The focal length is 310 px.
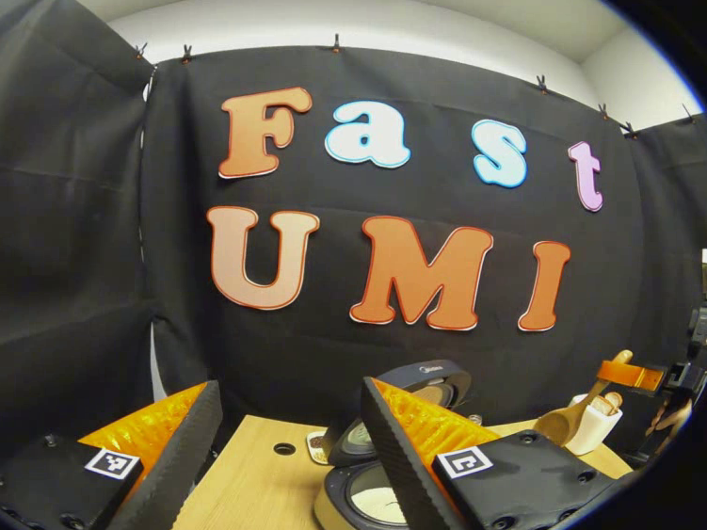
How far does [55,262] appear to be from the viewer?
412 mm

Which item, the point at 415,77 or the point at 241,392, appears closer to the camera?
the point at 415,77

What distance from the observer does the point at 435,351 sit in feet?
2.656

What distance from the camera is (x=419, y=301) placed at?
793 millimetres

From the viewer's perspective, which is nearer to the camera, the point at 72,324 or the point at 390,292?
the point at 72,324

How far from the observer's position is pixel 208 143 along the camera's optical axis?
0.765m

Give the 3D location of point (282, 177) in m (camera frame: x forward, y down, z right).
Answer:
(0.773, -0.273, -0.186)

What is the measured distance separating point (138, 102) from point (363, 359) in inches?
46.76

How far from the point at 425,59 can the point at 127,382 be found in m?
1.519

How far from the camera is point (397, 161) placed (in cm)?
78.2

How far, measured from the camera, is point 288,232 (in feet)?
2.555

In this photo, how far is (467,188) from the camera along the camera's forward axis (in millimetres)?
786

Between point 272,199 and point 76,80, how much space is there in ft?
2.268

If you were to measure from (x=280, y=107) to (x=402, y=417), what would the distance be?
2.987ft

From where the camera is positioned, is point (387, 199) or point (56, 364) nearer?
point (56, 364)

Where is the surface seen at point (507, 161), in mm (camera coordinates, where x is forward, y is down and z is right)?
(786, -342, 490)

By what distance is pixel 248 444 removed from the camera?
63.5 cm

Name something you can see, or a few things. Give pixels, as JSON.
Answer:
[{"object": "open rice cooker", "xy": [366, 505]}]
